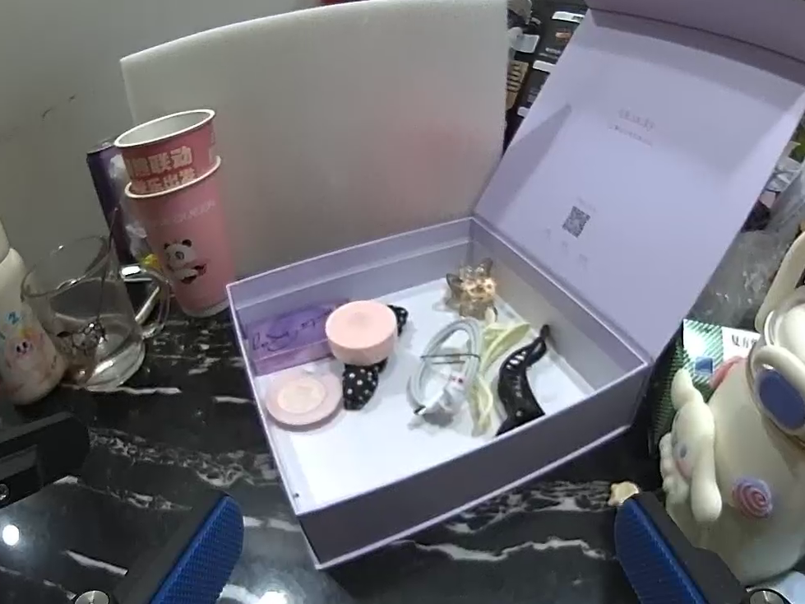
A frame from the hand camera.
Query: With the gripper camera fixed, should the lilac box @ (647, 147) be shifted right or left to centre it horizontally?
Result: left
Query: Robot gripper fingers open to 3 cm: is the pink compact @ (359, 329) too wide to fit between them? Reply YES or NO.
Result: YES
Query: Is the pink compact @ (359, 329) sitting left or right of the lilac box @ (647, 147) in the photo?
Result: left
